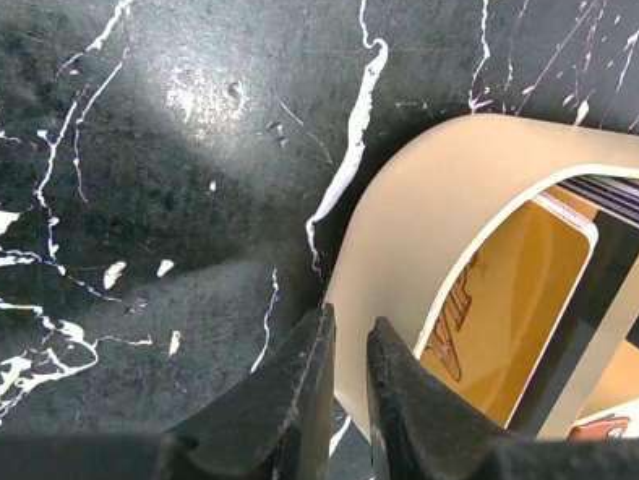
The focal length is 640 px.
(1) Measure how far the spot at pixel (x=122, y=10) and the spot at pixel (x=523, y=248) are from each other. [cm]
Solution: 9.7
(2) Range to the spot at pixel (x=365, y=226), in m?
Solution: 0.156
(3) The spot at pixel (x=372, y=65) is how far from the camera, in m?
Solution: 0.152
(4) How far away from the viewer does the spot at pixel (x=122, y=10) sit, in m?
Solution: 0.117
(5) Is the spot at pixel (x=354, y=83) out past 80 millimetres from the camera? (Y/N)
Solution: Y.
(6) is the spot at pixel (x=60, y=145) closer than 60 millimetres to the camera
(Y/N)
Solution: N.
